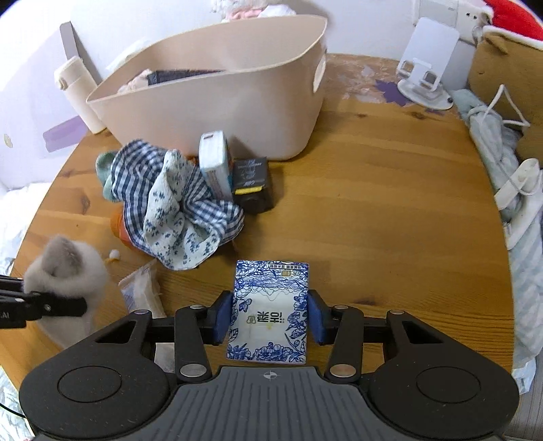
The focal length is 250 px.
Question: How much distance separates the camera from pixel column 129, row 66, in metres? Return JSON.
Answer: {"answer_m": 0.288}

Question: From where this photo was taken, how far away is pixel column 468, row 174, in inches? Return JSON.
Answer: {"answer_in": 8.8}

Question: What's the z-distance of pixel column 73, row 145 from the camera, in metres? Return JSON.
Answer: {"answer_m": 0.575}

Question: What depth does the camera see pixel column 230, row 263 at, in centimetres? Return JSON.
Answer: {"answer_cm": 22.4}

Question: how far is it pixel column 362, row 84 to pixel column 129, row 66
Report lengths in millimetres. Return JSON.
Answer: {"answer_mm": 370}

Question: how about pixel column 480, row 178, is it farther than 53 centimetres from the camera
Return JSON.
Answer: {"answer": false}

